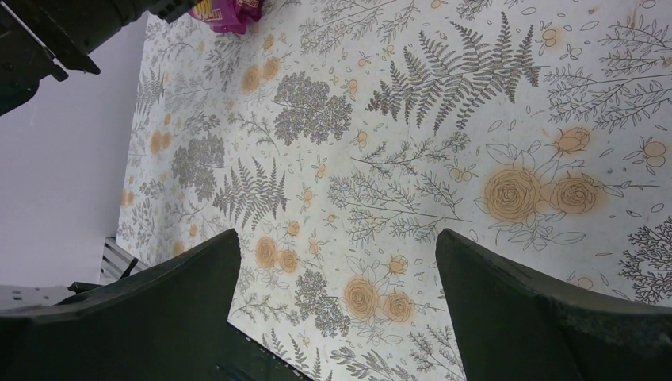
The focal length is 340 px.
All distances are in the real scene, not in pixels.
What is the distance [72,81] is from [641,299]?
34.31 inches

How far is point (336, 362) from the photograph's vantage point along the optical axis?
1.169ft

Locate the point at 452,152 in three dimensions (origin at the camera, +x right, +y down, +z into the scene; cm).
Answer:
(9.8, -3.6, 29.7)

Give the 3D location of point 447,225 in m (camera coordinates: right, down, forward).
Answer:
(0.093, 0.027, 0.295)

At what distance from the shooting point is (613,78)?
0.761 ft

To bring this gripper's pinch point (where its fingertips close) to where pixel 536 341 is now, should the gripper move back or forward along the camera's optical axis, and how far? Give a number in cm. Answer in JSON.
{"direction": "back", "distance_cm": 7.7}

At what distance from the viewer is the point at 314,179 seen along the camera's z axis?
1.282 ft

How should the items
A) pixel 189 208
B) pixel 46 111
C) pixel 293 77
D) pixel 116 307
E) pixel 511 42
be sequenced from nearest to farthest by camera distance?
pixel 116 307, pixel 511 42, pixel 293 77, pixel 189 208, pixel 46 111

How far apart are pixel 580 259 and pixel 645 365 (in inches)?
8.80

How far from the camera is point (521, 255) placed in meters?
0.260

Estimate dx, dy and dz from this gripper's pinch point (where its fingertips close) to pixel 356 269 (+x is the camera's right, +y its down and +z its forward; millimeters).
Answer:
(18, 58, 200)

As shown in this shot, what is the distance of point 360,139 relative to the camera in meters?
0.356

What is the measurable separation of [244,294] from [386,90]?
312 mm

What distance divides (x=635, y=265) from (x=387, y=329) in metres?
0.197

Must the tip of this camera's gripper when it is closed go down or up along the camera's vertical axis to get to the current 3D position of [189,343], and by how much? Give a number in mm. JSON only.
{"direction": "down", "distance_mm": 25}

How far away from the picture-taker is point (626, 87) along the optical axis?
0.228 metres

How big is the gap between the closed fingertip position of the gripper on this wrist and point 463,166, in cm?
18.1

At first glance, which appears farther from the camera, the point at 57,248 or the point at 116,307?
the point at 57,248

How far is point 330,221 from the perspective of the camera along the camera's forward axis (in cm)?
37.2

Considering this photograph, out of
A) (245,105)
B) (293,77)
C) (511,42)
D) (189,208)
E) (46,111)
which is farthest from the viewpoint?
(46,111)

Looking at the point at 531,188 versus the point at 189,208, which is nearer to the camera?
the point at 531,188

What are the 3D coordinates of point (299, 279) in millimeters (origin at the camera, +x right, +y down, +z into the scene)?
(-46, 98, 395)

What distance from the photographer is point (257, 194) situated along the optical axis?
1.475ft

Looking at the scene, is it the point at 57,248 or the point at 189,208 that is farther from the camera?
the point at 57,248

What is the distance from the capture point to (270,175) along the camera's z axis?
436 mm

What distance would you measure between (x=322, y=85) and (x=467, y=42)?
164 millimetres

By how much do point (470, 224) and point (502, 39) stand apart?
15.3 centimetres
